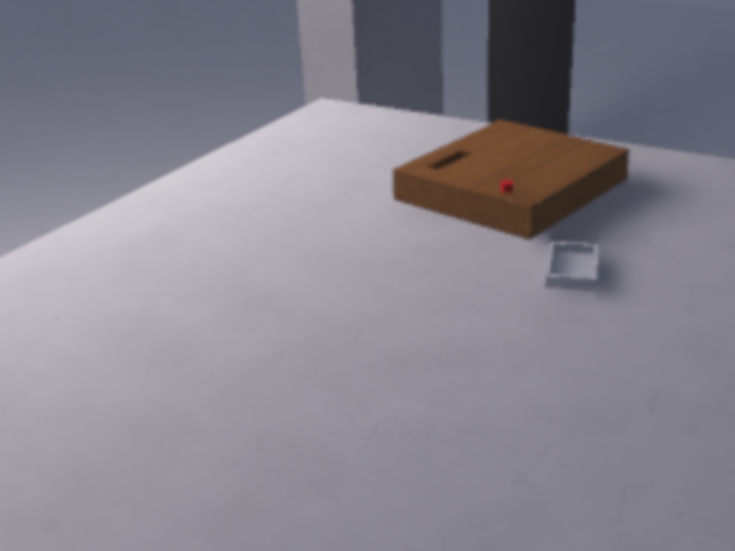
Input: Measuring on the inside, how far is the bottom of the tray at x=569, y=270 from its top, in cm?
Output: 0.8
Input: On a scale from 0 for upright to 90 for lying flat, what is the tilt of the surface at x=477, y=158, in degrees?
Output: 89
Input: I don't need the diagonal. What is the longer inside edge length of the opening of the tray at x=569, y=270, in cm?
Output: 6.2
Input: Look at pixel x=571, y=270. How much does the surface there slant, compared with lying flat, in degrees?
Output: 5
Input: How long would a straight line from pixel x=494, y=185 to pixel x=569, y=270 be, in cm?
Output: 13.9
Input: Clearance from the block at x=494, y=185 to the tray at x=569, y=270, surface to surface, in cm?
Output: 3.1
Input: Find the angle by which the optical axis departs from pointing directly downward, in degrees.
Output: 63
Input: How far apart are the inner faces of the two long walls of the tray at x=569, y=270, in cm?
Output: 3.7
